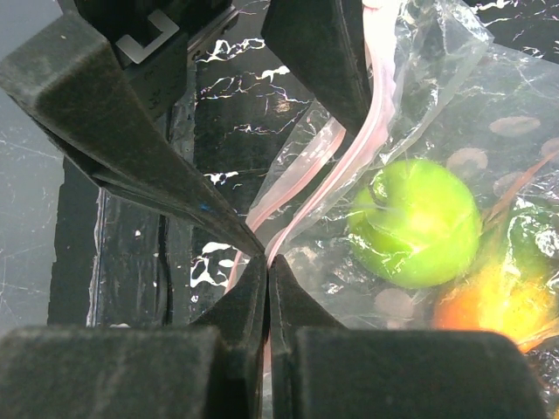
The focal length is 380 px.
Question: Give me the range from the camera to point [499, 317].
Answer: The depth is 21.2cm.

Question: the depth at point [72, 279]?
Answer: It's roughly 36.3cm from the lens.

Question: For this image, determine the depth of point [464, 249].
Answer: Around 23.0cm.

Question: How big is the depth gap between point [223, 58] and point [229, 231]?
Answer: 22.1cm, approximately.

Question: Work out how far point [195, 25] is from the camera's viewpoint.
Answer: The depth is 16.8cm.

Question: More than 6.9cm between the camera and point [167, 96]? Reply YES or NO.
Answer: YES.

Question: How far is point [195, 25] from point [223, 58]?
Answer: Roughly 21.3cm in a straight line.

